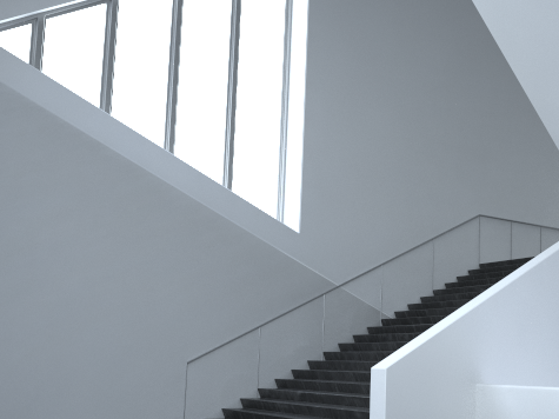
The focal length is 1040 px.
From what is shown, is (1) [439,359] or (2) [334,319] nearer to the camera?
(1) [439,359]

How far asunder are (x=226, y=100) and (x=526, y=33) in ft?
24.5

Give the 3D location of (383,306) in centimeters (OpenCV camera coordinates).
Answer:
(208, 195, 2093)

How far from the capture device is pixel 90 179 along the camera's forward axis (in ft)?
56.2

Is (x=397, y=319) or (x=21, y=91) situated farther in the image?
(x=397, y=319)

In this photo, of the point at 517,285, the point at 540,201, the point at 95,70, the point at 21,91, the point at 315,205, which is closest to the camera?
the point at 517,285

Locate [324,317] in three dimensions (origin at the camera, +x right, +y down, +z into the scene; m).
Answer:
(0.86, 2.05, 19.92)

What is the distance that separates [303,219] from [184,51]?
379 centimetres

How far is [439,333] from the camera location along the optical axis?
12.5m

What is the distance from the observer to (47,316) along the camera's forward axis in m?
16.5

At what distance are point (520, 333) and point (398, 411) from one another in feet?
9.56

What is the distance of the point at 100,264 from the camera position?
1711cm

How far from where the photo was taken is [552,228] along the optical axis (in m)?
24.7

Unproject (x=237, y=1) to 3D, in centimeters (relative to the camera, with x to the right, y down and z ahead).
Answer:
(-79, -393, 1993)

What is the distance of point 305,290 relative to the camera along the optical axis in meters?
19.7

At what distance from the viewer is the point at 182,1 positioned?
19229 mm

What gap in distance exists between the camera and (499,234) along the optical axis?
923 inches

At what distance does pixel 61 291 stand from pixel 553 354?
756 cm

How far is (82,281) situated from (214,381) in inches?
118

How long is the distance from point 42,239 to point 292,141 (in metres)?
5.61

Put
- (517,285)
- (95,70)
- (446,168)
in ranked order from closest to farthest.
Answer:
(517,285) < (95,70) < (446,168)

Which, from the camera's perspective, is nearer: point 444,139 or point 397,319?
point 397,319

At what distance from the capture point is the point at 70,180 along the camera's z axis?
16.9 m
